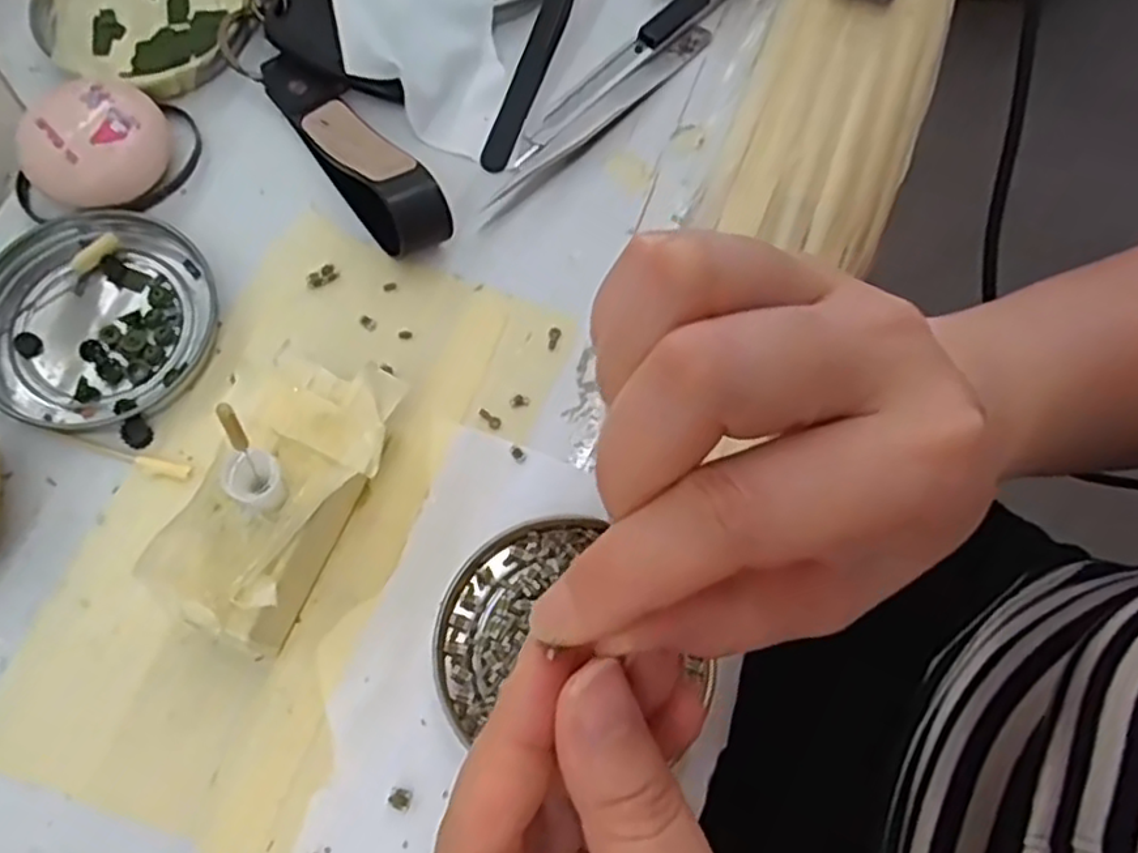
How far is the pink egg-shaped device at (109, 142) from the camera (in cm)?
28.3
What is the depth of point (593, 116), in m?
0.300
